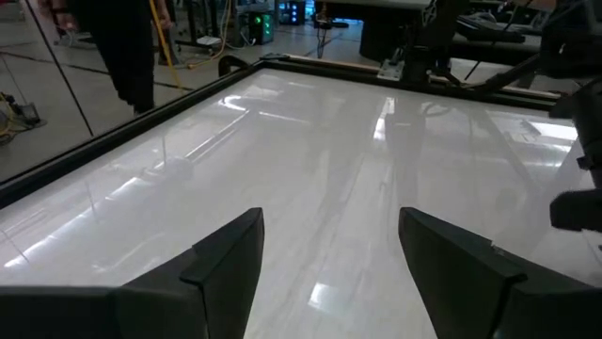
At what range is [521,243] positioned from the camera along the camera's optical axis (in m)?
0.298

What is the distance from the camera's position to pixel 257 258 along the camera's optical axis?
95 millimetres

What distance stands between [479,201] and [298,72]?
52.9 cm

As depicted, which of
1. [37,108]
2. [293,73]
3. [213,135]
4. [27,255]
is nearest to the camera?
[27,255]

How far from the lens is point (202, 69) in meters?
3.283

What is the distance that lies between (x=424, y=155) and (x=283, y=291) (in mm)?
298

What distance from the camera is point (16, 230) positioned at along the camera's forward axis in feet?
0.898

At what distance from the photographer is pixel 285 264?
262mm

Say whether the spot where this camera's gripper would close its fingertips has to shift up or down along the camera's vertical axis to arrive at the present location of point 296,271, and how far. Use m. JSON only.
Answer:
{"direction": "down", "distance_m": 0.064}

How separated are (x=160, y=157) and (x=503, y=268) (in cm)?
40.1

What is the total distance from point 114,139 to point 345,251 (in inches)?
13.30

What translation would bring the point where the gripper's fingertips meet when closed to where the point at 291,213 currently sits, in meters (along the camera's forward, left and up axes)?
(0.207, 0.023, -0.023)

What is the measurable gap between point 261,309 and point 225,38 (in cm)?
392.8

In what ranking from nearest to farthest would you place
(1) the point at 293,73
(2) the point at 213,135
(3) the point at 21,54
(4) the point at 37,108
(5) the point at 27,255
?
1. (5) the point at 27,255
2. (2) the point at 213,135
3. (1) the point at 293,73
4. (4) the point at 37,108
5. (3) the point at 21,54

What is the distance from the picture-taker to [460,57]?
744 mm

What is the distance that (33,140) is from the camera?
1930 millimetres

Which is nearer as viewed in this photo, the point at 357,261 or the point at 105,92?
the point at 357,261

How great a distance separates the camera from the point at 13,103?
2200 millimetres

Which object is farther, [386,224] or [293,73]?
[293,73]

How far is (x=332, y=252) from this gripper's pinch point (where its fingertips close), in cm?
17.5

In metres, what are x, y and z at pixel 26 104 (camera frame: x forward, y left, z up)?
(2.209, 2.030, 0.494)

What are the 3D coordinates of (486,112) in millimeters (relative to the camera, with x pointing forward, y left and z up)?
(596, -361, 118)

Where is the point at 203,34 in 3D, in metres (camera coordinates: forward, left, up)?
(3.778, 1.247, 1.720)

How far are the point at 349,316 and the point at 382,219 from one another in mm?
119

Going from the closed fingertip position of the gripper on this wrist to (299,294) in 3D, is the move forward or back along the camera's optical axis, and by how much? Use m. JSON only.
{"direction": "forward", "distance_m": 0.128}

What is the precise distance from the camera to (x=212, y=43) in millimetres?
3649

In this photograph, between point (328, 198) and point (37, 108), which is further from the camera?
point (37, 108)
